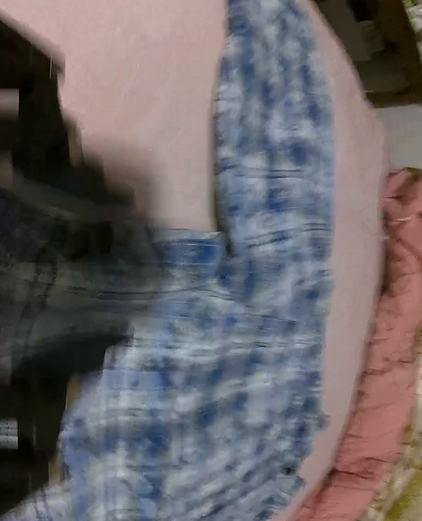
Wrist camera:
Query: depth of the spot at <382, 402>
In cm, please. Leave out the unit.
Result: 61.4
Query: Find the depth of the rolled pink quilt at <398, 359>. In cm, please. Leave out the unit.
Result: 63.8
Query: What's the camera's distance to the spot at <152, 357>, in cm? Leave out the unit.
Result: 15.1
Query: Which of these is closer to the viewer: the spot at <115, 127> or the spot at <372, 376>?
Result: spot at <115, 127>
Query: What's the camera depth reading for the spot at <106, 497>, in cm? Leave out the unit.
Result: 12.8
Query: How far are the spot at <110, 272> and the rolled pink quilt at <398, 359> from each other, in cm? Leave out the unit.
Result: 82.9
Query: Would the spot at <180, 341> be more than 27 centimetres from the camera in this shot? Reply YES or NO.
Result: NO
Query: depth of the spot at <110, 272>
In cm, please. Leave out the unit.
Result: 12.6
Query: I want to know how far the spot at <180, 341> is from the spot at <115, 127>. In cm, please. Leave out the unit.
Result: 12.7
